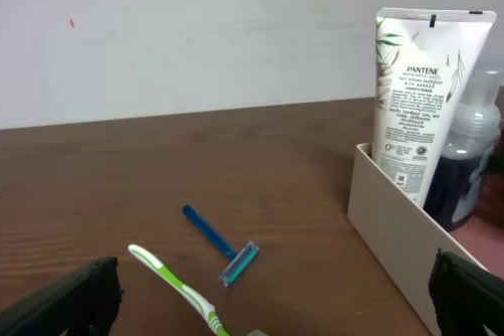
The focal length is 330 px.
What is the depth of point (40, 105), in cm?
55.5
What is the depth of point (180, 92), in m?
0.581
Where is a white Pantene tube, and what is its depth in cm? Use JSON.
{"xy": [430, 40], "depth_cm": 22.9}
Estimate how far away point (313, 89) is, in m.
0.619
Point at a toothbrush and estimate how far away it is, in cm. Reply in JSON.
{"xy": [138, 250], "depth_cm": 31.0}
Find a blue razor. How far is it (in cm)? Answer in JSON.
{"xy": [240, 259], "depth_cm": 30.3}
